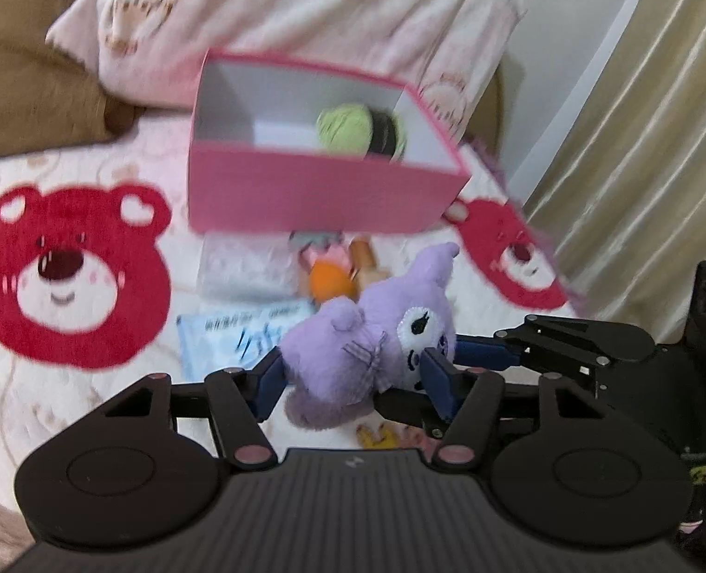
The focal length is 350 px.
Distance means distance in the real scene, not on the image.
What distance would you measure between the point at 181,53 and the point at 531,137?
3.126ft

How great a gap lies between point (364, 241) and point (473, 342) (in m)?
0.209

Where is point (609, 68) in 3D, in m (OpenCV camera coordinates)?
(0.608, -0.507, 0.525)

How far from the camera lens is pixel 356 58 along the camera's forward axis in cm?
41.5

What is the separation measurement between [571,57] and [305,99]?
0.802 m

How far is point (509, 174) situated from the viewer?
991 millimetres

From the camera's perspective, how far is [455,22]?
406 mm

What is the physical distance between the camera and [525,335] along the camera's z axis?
175mm

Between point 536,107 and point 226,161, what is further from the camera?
point 536,107

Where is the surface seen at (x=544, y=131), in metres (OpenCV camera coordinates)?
(0.585, -0.470, 0.868)

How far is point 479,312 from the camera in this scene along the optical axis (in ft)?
1.271

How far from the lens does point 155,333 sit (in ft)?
0.833

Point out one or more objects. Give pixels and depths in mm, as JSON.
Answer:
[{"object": "quilted white bedspread", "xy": [93, 395], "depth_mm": 203}, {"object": "soft purple plush toy", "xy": [372, 349], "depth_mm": 146}]

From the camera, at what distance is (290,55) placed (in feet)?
1.252

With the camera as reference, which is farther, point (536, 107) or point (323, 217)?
point (536, 107)

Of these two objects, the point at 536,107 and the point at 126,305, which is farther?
the point at 536,107

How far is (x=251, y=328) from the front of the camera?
27.8 centimetres

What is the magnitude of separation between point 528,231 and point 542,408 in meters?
0.520
